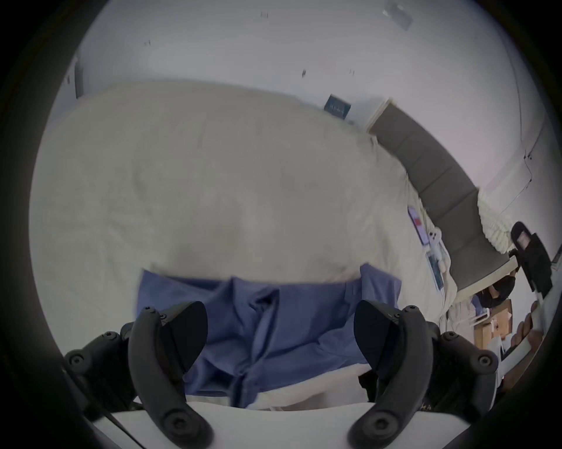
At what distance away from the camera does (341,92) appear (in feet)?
2.657

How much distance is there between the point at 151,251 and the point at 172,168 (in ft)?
0.538

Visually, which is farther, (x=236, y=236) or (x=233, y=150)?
(x=233, y=150)

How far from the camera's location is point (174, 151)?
27.8 centimetres

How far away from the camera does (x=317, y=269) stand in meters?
0.271

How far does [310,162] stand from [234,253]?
31.6 centimetres

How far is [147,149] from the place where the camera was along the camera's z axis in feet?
0.834

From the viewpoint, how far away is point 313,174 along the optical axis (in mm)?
398

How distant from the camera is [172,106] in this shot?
0.361m

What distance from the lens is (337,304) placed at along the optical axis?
0.759 ft

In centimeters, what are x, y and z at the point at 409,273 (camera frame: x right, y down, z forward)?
(35.7, 13.5, 35.8)

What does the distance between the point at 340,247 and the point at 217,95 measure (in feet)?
2.295

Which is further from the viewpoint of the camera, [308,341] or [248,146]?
[248,146]

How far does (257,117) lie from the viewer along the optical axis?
0.469 m

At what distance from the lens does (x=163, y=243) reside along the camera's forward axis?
7.71 inches

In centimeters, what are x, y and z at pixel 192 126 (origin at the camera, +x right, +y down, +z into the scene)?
(-22.8, -25.5, 33.7)

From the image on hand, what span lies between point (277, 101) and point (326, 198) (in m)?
0.607

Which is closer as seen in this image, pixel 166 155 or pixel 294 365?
pixel 294 365

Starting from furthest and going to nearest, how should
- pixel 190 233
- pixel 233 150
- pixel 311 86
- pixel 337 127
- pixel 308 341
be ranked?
1. pixel 311 86
2. pixel 337 127
3. pixel 233 150
4. pixel 190 233
5. pixel 308 341

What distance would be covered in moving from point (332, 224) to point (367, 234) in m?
0.107

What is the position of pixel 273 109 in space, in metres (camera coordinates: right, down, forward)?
(-0.031, -0.469, 0.564)

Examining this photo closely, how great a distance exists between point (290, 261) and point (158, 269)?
0.647 feet

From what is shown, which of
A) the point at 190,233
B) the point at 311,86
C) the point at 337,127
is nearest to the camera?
the point at 190,233
